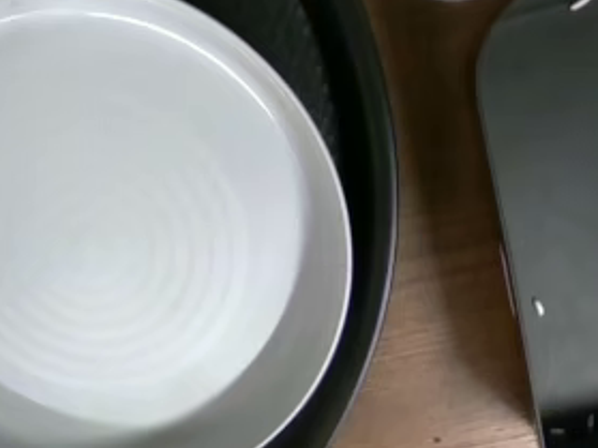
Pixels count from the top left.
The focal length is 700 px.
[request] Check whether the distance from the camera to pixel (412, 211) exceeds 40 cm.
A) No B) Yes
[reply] A) No
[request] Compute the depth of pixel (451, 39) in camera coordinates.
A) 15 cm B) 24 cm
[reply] B) 24 cm
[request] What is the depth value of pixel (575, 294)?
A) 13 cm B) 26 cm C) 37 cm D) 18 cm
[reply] B) 26 cm
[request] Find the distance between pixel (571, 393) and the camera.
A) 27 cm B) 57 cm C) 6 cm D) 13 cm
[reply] A) 27 cm
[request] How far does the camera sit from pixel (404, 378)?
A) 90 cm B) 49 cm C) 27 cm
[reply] C) 27 cm
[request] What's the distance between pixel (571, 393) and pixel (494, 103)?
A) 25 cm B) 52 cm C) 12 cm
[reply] C) 12 cm
